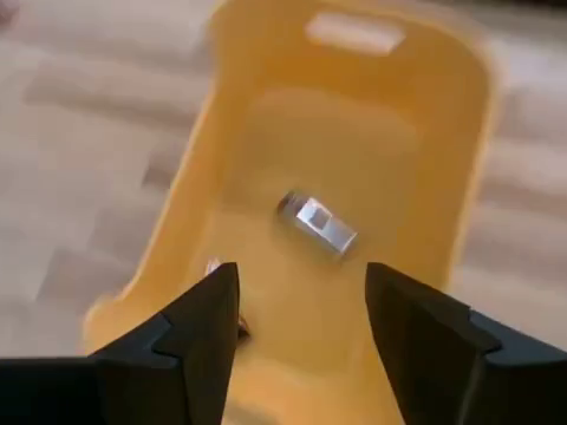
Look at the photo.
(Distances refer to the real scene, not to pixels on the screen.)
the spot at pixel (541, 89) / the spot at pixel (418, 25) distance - 4.8 inches.
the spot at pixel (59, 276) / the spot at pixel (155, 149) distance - 4.2 inches.
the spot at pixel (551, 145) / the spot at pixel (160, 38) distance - 11.0 inches.
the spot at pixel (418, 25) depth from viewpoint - 7.4 inches.
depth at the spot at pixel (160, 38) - 11.2 inches.
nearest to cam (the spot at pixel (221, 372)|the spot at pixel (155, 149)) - The spot at pixel (221, 372).
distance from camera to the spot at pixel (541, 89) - 10.0 inches.
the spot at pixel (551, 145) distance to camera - 9.7 inches.
